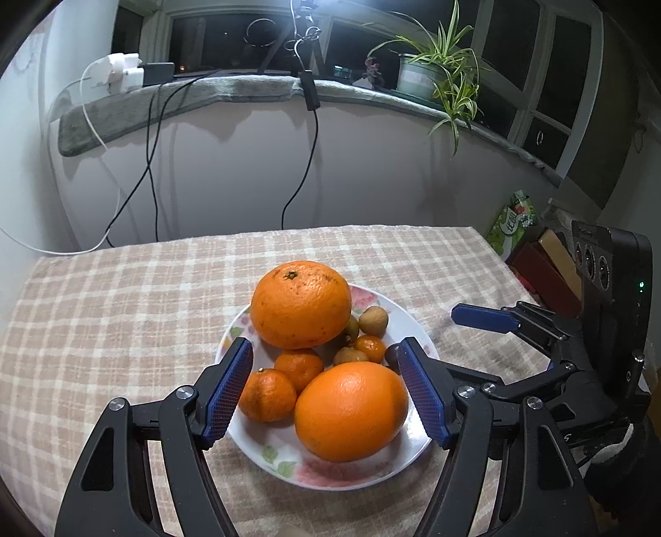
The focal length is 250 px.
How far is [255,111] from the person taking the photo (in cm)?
33.0

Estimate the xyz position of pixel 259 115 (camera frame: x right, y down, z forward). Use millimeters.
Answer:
(-106, -253, 337)

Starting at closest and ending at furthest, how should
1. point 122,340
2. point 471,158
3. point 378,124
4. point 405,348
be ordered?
point 405,348 < point 122,340 < point 378,124 < point 471,158

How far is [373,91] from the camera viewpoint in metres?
0.365

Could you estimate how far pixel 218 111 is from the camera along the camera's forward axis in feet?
1.014

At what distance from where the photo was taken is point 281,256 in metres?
0.305

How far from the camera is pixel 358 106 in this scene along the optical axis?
0.370m

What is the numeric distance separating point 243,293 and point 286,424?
14.1 centimetres

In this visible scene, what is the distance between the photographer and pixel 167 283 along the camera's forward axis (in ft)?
0.789

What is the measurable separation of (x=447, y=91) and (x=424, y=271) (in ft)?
1.007

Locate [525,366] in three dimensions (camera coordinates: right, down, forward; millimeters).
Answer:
(252, 115, 233)

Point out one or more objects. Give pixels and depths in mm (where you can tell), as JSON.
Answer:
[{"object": "kumquat", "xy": [370, 348], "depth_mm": 203}, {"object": "potted plant", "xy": [438, 70], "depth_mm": 361}, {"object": "wall", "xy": [153, 165]}, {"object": "checked tablecloth", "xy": [124, 314], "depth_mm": 200}, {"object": "white floral plate", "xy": [256, 444], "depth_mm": 133}]

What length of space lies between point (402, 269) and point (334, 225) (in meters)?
0.265

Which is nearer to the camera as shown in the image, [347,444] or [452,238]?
[347,444]

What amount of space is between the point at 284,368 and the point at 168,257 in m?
0.207

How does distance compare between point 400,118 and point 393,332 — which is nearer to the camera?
point 393,332

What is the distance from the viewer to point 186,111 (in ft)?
0.938

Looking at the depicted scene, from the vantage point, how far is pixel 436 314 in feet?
0.888
